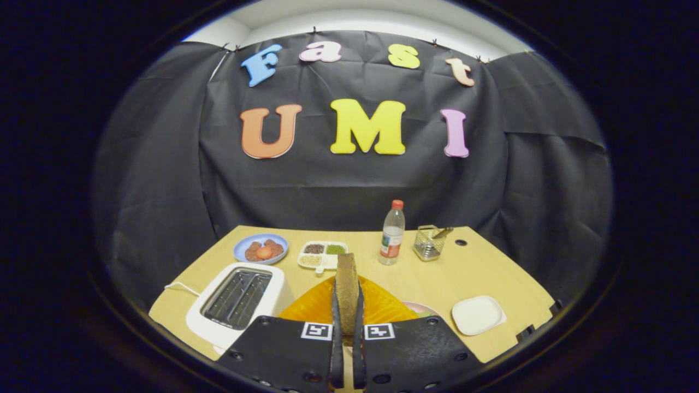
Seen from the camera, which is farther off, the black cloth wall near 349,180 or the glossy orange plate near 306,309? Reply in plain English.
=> The black cloth wall is farther.
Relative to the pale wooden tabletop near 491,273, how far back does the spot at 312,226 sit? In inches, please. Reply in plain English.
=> It's 18.3 inches deeper.
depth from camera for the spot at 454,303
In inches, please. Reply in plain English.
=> 12.4 inches or so.
